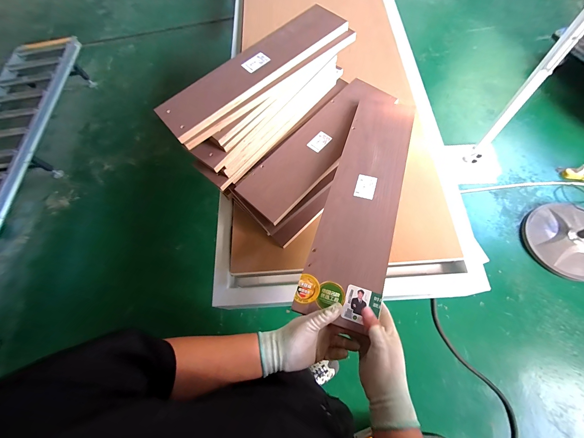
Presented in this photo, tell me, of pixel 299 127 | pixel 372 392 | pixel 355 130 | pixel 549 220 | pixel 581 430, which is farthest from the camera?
pixel 549 220

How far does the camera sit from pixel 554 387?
49.11 inches

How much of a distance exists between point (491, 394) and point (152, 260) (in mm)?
2025

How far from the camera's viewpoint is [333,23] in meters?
0.646

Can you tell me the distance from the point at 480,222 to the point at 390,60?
3.870 feet

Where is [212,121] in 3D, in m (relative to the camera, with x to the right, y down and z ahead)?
(-0.179, -0.219, 0.583)

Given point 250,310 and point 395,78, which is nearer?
point 395,78

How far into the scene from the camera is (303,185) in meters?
0.658

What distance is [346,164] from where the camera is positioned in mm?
613

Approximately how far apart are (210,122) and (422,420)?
61.32 inches

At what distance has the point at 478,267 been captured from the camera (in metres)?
0.662

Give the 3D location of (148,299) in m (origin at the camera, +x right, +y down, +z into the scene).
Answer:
(-0.898, 0.503, 1.629)

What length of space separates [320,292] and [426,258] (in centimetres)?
34.6

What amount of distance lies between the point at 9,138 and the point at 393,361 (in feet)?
7.915

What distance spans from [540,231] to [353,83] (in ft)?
5.033

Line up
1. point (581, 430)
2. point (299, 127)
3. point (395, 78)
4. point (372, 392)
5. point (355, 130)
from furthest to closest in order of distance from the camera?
point (581, 430) → point (395, 78) → point (299, 127) → point (355, 130) → point (372, 392)

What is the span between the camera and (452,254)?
652 mm

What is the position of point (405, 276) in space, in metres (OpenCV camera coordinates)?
(0.310, 0.156, 0.707)

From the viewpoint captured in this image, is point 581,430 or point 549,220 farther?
point 549,220

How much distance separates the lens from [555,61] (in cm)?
105.8

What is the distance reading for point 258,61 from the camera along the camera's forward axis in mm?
628

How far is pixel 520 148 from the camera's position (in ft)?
5.683

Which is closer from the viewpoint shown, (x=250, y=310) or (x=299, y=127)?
(x=299, y=127)
